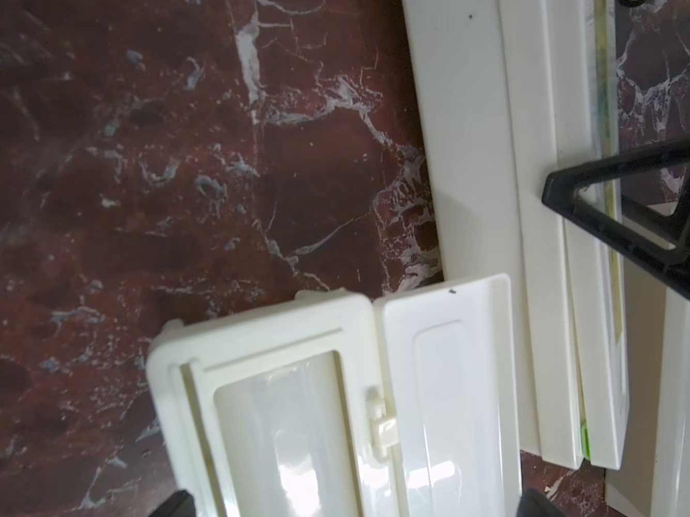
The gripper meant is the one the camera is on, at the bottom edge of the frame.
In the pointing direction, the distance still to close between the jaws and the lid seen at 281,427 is 5.5 cm.
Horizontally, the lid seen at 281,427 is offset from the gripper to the left.
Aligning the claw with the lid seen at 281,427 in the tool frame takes 3.3 cm to the left and 2.9 cm down.
